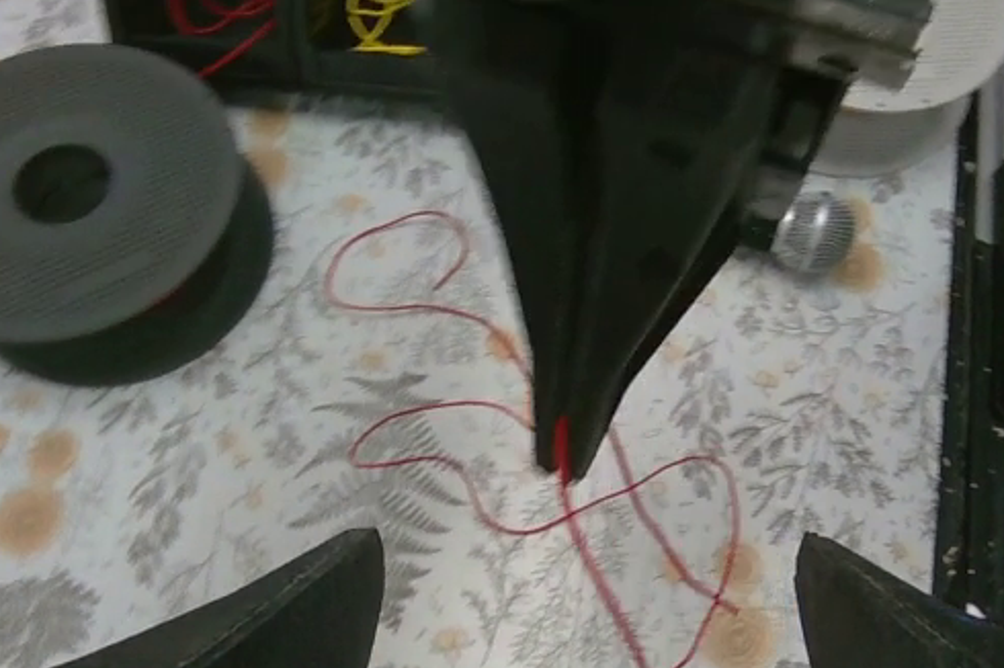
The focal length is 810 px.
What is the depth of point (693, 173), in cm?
12.8
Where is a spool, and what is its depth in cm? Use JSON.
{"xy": [113, 212], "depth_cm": 44.8}
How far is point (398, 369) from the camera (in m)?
0.496
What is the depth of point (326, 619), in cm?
12.2
